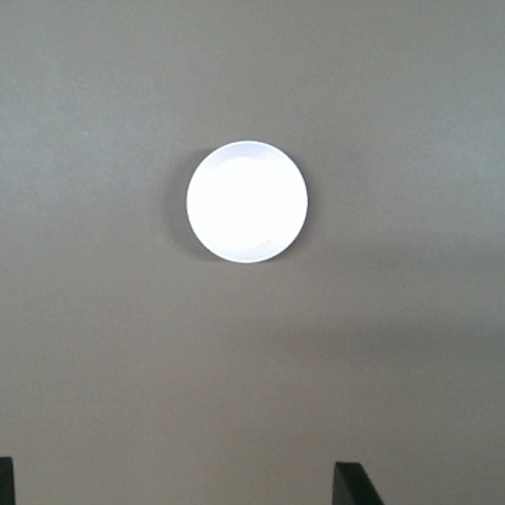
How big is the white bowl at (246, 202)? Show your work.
Real span ≈ 12.5 cm
Edges: (203, 245), (290, 158)
Apparent span = sqrt((290 - 203)^2 + (245 - 158)^2) = 123 px
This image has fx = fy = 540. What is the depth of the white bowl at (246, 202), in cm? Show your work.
Distance from the camera = focal length * real span / apparent span = 540 * 12.5 / 123 = 54.9 cm
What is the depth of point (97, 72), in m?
0.57
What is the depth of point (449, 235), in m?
0.58
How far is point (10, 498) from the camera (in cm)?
14.9
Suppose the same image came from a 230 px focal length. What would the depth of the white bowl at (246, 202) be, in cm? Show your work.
Distance from the camera = focal length * real span / apparent span = 230 * 12.5 / 123 = 23.4 cm
